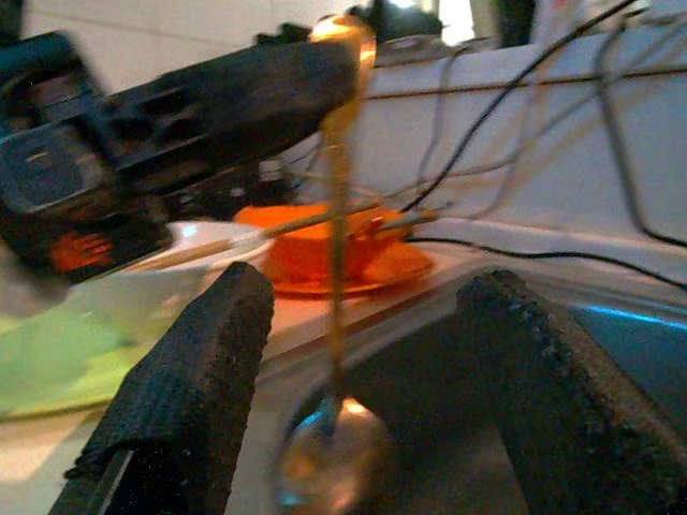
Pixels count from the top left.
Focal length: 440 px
How distant is the spot at 415,191 from the spot at 631,246?
[a] 55 cm
[b] 115 cm
[c] 241 cm
[d] 26 cm
Answer: [d]
Tell me the distance from the viewpoint to the spot at 507,275.
[a] 10 cm
[b] 5 cm
Answer: [a]
depth of the spot at 631,246
[a] 42 cm
[b] 63 cm
[c] 92 cm
[d] 136 cm
Answer: [a]
How far is the spot at 379,186 from me, looking through this camera?
[a] 43 cm
[b] 64 cm
Answer: [b]
Estimate the distance between the camera and the spot at 116,178.
[a] 7 cm
[b] 3 cm
[c] 11 cm
[d] 5 cm
Answer: [c]
